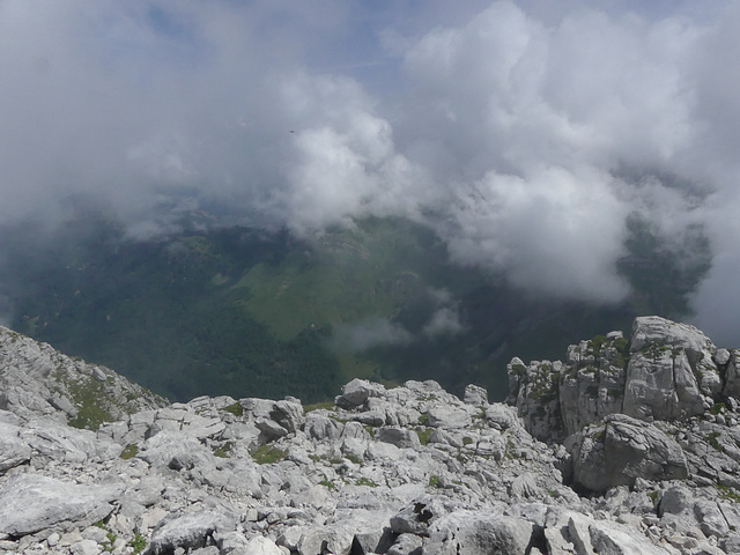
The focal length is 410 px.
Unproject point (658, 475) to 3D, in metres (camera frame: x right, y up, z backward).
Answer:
(38.34, -26.35, -54.00)

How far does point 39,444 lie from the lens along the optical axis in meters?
28.9

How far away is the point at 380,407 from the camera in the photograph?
247ft

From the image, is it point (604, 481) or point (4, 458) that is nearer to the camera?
point (4, 458)

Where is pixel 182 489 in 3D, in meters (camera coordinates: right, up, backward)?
(-12.64, -14.28, -27.34)

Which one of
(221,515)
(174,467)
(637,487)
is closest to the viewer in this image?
(221,515)

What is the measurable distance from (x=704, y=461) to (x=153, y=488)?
66852 millimetres

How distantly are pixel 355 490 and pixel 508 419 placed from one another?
46.7 meters

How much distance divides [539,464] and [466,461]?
11.9 metres

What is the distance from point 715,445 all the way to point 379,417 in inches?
1915

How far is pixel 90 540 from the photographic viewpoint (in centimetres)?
1886

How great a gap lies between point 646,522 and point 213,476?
3134 centimetres

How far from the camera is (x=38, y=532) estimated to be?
60.7 ft

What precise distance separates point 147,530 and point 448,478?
36.2 m

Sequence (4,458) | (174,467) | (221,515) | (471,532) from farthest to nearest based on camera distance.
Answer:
(174,467), (4,458), (221,515), (471,532)

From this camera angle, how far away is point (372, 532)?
1823 centimetres

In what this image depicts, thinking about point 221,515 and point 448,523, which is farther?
point 221,515

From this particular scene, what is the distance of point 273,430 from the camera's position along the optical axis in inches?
2338

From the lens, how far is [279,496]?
31609mm

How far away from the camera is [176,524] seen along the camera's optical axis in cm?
1966

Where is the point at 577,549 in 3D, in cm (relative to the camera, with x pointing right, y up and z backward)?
(807, -1059, -1580)

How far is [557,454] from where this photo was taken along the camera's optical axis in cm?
6334

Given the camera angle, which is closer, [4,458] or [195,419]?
[4,458]
